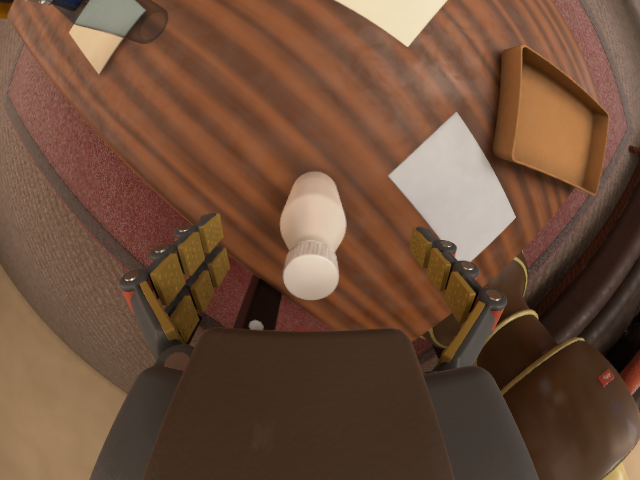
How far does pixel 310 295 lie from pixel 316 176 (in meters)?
0.167

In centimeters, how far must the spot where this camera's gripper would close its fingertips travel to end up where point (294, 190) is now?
9.6

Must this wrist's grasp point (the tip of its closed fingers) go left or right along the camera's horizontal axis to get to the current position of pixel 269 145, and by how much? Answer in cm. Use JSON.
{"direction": "left", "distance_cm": 6.3}

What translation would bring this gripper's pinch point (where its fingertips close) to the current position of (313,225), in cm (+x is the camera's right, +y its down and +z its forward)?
(-0.3, -1.0, 0.8)

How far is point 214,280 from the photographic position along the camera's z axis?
0.152 meters

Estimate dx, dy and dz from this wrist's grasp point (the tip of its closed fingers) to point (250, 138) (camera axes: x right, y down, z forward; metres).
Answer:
(-0.088, -0.131, 0.124)

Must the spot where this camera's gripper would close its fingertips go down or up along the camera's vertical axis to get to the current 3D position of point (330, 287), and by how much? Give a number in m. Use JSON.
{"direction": "down", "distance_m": 0.029}

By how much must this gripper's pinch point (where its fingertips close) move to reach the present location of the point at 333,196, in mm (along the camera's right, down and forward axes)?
(14, -40, 56)

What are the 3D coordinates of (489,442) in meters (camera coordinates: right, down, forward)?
(0.032, 0.038, 0.027)

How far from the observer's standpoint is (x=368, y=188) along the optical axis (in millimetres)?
324

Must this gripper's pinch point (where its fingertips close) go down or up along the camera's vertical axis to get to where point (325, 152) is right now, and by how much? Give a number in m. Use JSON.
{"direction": "up", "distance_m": 0.112}

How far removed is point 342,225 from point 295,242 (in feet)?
0.169

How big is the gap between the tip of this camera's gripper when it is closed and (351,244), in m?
0.198

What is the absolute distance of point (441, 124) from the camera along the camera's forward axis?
0.283 metres

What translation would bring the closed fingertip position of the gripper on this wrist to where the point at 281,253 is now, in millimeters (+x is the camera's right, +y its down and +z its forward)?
(-56, 20, 197)

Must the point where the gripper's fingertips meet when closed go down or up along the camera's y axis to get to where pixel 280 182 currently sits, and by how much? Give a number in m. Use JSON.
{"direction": "up", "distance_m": 0.076}

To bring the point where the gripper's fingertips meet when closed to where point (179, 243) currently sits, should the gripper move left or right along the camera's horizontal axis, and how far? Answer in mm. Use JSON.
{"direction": "left", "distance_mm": 72}

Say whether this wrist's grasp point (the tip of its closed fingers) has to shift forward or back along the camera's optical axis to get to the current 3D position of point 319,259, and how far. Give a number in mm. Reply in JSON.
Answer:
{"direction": "back", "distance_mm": 29}

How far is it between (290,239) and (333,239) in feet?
0.104

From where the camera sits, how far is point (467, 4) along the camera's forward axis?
19.4cm
